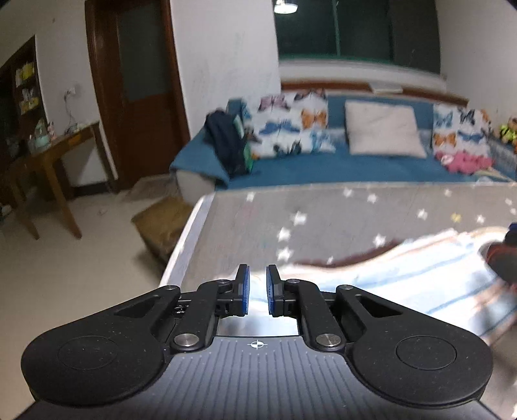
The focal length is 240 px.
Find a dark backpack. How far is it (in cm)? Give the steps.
Location: (221, 134)
Edges: (211, 112), (241, 175)
Span in the image = √((241 - 211)² + (175 - 112)²) = 70 px
Real span ≈ 37.4 cm
Depth = focal length × real span / span in the image = 240 × 37.4 / 70 = 128.2 cm
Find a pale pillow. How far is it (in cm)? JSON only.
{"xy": [377, 129], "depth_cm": 148.8}
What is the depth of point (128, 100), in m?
1.956
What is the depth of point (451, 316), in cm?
19.8
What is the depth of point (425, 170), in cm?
126.3
